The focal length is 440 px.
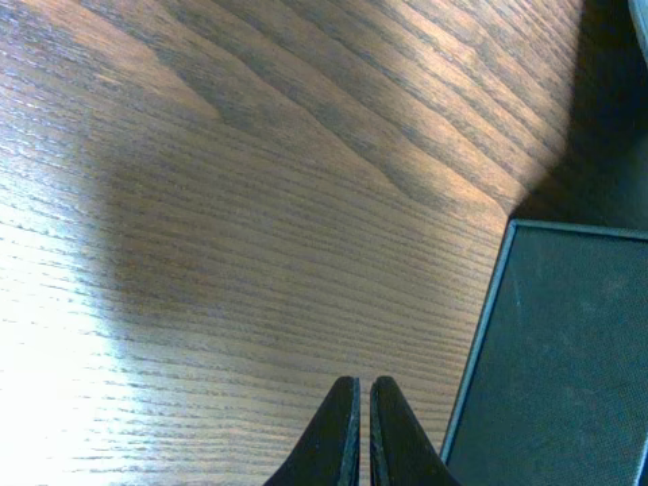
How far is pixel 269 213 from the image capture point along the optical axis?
0.507ft

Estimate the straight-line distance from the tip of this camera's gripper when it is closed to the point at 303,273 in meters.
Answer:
0.073

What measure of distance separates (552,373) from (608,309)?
3.4 centimetres

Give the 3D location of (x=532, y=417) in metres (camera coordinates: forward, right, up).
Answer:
(0.174, 0.086, -0.072)

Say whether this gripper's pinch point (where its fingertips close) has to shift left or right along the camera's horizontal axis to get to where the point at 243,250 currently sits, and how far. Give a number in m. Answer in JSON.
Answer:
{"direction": "left", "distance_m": 0.035}

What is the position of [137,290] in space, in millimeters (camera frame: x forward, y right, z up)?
(140, -57, -15)

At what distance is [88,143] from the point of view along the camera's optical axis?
0.425 feet

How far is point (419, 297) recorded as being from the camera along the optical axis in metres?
0.187

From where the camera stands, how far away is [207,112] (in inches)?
5.57

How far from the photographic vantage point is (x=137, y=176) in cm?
13.6

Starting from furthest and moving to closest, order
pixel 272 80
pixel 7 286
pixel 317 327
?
pixel 317 327 > pixel 272 80 > pixel 7 286

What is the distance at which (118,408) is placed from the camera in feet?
0.468

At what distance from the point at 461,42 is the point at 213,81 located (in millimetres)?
105

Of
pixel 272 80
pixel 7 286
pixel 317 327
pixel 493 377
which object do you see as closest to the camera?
pixel 7 286

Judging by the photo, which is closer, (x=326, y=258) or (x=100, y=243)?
(x=100, y=243)

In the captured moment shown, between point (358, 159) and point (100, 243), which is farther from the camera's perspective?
point (358, 159)

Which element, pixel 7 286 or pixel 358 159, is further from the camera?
pixel 358 159

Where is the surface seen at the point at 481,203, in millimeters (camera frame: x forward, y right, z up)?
(196, 72, 18)

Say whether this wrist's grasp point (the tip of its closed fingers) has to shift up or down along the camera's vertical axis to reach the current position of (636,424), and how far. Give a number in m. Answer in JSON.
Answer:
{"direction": "down", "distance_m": 0.029}

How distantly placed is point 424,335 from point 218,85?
0.426 ft

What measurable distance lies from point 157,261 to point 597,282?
162mm

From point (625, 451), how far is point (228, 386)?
14.0 centimetres

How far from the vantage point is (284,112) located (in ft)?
0.497

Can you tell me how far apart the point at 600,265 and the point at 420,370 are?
87 mm

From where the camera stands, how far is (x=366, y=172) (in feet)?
0.552

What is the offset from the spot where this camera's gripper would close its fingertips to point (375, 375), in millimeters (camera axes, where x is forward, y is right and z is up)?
(89, 15, -22)

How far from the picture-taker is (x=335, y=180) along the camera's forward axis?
0.535 ft
